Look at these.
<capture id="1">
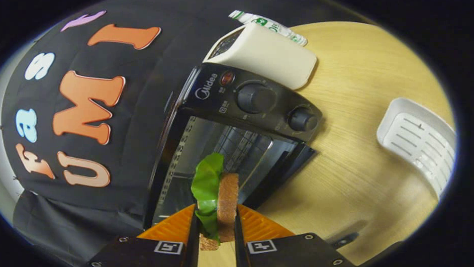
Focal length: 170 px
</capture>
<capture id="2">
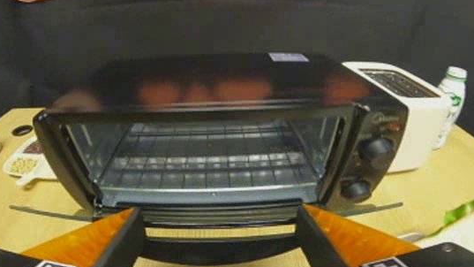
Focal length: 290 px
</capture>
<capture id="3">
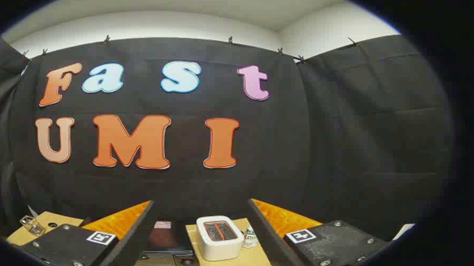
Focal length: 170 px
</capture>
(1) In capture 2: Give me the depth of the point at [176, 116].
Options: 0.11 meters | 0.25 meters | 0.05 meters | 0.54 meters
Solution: 0.25 meters
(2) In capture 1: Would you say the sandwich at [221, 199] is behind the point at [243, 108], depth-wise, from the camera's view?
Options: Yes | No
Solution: No
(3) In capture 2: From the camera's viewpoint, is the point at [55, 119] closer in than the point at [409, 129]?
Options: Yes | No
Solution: Yes
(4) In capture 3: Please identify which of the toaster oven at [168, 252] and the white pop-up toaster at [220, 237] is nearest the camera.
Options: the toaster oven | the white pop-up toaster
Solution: the toaster oven
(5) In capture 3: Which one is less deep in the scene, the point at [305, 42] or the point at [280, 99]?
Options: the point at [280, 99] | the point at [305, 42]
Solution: the point at [280, 99]
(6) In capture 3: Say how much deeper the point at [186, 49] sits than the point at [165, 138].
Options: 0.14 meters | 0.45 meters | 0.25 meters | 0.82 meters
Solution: 0.14 meters
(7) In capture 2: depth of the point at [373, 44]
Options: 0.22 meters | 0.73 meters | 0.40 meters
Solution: 0.73 meters
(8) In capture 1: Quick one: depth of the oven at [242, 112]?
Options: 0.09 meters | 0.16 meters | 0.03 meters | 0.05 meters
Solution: 0.16 meters
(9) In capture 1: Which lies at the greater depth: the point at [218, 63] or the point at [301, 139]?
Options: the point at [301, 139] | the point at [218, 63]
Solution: the point at [301, 139]
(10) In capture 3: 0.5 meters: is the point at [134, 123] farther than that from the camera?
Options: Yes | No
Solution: Yes
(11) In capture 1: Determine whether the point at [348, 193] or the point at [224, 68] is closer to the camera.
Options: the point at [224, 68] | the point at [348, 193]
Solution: the point at [224, 68]
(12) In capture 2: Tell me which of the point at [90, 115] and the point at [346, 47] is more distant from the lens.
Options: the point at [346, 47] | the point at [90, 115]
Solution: the point at [346, 47]
